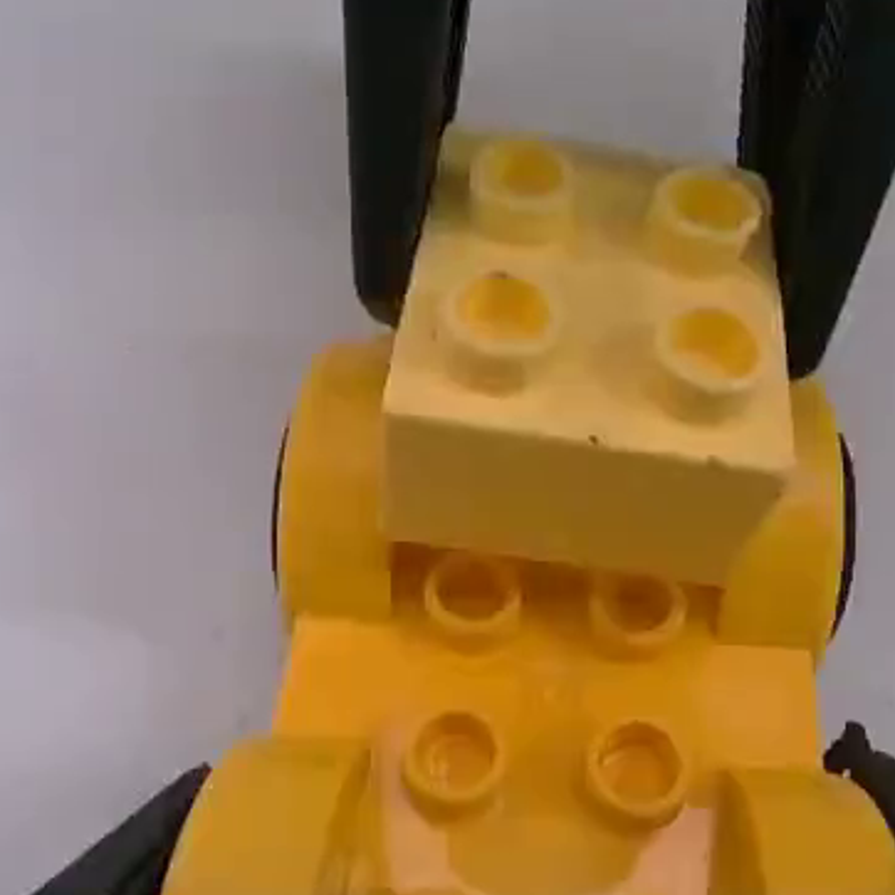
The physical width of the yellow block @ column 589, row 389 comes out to 3.2 cm.
